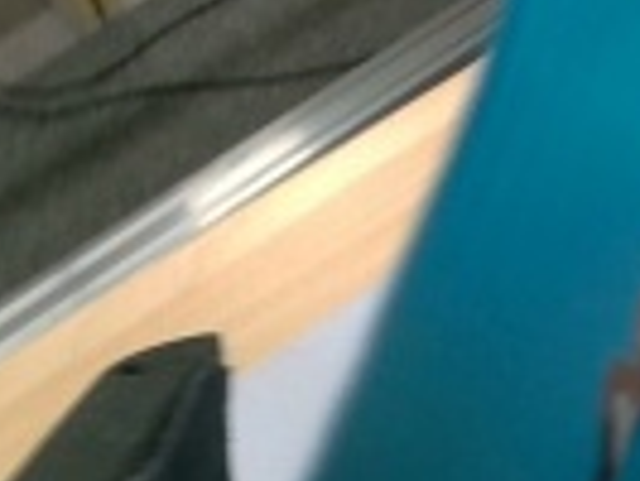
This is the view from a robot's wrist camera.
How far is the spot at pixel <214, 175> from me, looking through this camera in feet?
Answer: 4.4
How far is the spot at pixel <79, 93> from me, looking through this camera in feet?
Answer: 4.8
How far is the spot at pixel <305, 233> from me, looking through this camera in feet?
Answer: 1.3
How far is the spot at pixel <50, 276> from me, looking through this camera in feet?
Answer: 4.2
